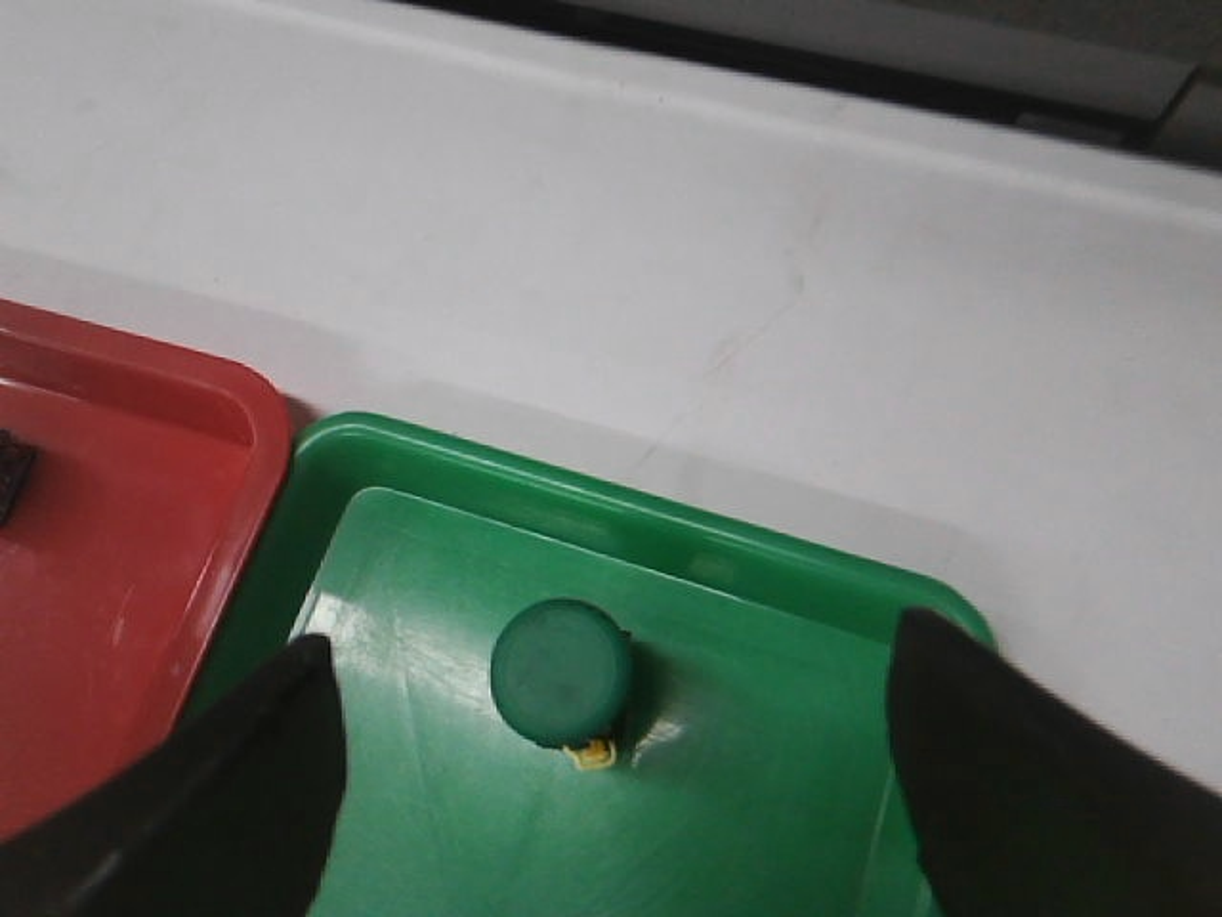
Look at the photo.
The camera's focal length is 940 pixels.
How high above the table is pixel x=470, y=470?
About 1.0 inches
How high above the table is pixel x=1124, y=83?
About 1.0 inches
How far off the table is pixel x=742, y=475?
About 0.0 inches
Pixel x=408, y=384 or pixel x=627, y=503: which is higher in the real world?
Pixel x=627, y=503
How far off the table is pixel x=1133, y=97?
About 0.7 inches
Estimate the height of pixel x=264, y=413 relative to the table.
About 1.2 inches
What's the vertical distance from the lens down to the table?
About 13.0 inches
